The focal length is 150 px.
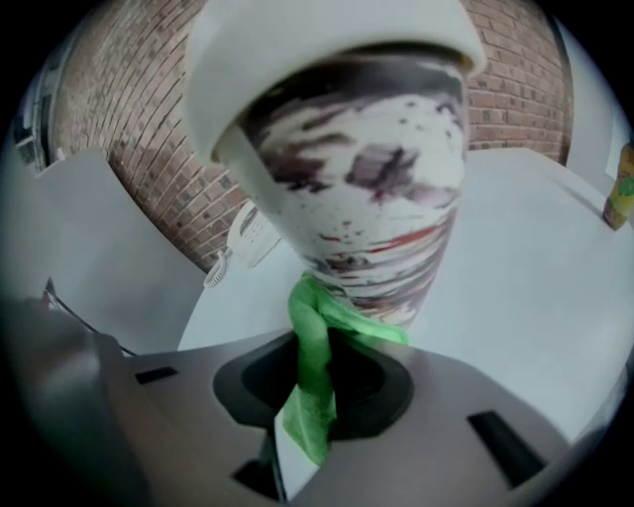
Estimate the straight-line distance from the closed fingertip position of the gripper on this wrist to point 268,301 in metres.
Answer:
0.136

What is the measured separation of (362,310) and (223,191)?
58.6 centimetres

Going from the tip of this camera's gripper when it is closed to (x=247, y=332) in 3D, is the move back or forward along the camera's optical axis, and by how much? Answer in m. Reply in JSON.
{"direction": "forward", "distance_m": 0.088}

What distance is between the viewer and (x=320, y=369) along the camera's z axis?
0.087m

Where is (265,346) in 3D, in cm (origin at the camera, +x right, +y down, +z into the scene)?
(-2.8, 4.9, 6.9)

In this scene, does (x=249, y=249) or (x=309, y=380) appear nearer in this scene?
(x=309, y=380)

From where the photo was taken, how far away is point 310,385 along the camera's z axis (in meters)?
0.085

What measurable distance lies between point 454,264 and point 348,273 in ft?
0.566

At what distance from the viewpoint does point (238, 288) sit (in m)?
0.278

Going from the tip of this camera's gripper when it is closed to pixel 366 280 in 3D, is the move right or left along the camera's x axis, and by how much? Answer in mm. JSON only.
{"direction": "right", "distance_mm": 22}

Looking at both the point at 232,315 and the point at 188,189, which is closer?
the point at 232,315

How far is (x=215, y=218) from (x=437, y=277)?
2.309 feet

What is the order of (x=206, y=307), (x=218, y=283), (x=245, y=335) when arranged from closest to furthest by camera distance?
1. (x=245, y=335)
2. (x=206, y=307)
3. (x=218, y=283)

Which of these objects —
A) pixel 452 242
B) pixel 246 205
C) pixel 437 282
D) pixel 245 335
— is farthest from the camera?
pixel 246 205

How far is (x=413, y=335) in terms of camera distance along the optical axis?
0.115 meters

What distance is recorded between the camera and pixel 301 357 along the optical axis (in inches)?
3.55

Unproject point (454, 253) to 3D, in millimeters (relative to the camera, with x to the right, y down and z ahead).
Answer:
(165, -1, 146)

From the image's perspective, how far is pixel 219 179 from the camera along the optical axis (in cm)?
42.2

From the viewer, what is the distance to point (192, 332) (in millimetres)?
246

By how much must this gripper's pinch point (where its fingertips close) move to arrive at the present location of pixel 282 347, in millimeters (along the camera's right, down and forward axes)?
(-14, 1, -29)

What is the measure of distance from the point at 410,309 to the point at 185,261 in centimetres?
87.8

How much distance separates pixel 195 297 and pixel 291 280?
0.694 meters

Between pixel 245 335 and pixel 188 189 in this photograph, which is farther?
pixel 188 189

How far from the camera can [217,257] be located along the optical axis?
70.0 centimetres

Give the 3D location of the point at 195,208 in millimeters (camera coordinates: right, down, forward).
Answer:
(-507, -187, 494)

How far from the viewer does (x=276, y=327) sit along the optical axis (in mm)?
182

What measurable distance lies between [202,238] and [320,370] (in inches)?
30.64
